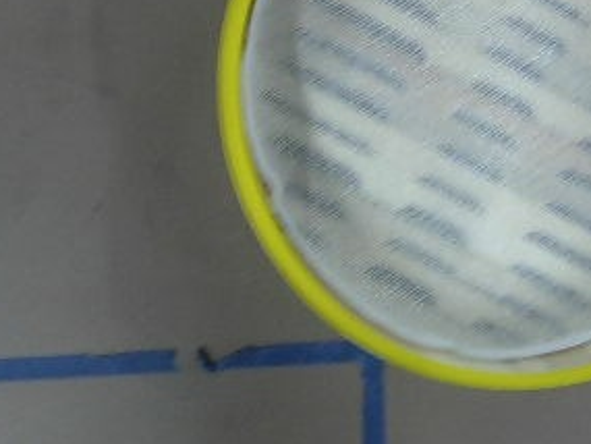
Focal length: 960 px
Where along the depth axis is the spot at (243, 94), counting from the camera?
The depth of the spot at (243, 94) is 37.2 cm.
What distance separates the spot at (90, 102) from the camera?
The photo places the spot at (90, 102) at a depth of 39.5 cm.
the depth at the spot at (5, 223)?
The camera is separated from the spot at (5, 223) by 40.0 cm.
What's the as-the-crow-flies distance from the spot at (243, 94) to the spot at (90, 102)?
Measured point to point, the spot at (243, 94) and the spot at (90, 102) are 6.9 cm apart.
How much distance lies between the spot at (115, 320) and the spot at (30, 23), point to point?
A straight line from the spot at (115, 320) to the spot at (30, 23) would be 12.9 cm long.
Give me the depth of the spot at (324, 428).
From the viewpoint of this photo, the spot at (324, 428) is 42.0 cm away.
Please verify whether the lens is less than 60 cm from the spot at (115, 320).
Yes.
